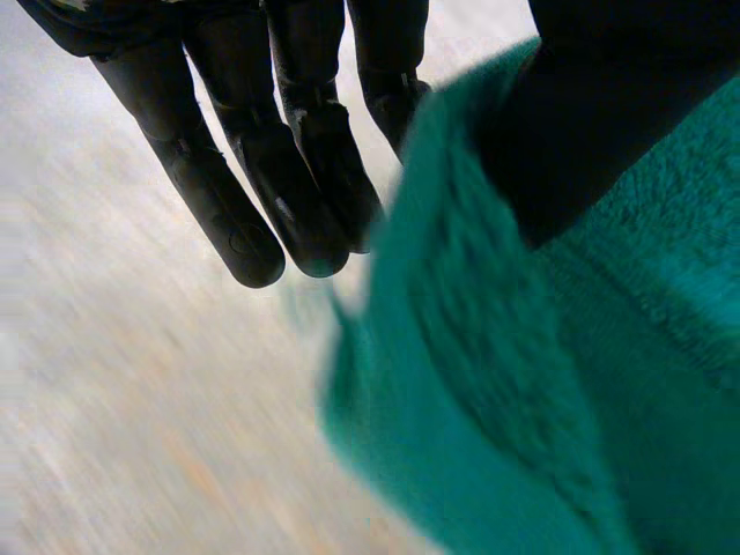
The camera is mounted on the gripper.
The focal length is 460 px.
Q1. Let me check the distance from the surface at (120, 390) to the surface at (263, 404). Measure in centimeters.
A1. Somewhere around 18.0 cm.

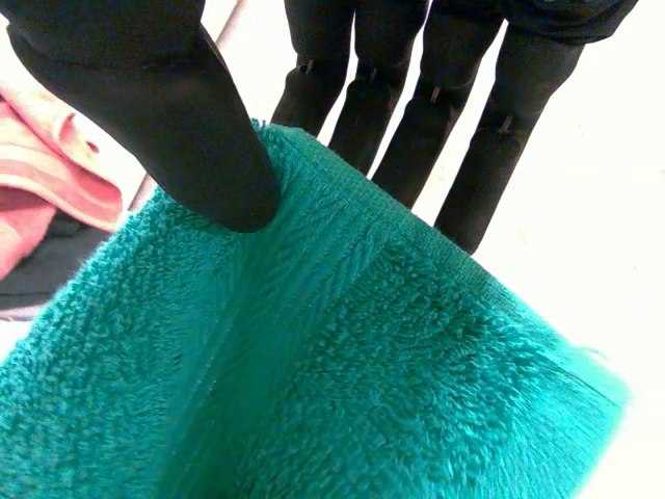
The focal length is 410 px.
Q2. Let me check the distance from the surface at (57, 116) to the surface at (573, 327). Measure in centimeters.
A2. Somewhere around 78.5 cm.

